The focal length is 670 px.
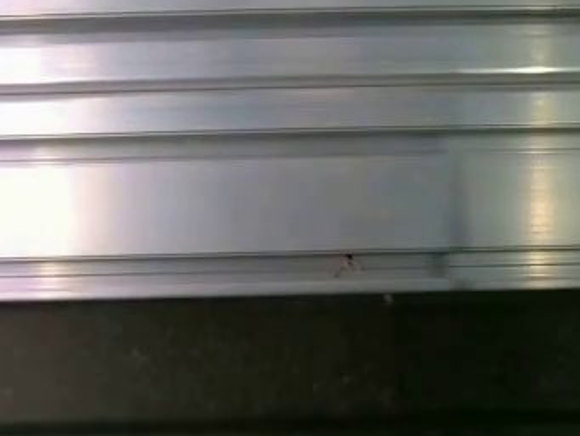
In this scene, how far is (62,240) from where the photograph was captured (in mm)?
221

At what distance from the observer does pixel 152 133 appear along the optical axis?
22.3cm

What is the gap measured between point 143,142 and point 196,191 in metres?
0.02

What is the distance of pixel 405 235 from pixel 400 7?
0.07m

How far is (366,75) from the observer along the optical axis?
0.22m

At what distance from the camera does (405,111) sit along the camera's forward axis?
8.71 inches

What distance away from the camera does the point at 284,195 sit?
0.22 meters

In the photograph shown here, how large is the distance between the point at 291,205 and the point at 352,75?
4.7 centimetres

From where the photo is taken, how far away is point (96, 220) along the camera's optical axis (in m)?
0.22

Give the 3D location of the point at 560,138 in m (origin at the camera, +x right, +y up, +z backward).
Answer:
(0.089, 0.026, -0.221)

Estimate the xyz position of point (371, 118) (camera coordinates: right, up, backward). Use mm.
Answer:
(27, 32, -221)

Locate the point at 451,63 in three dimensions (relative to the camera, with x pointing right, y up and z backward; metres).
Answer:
(0.053, 0.050, -0.222)

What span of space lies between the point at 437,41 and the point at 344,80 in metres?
0.03

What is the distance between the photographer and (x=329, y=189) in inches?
8.67

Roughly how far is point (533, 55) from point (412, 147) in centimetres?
5.0

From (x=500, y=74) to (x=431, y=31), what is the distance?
0.088ft

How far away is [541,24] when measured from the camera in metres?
0.22

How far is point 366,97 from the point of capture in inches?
8.74
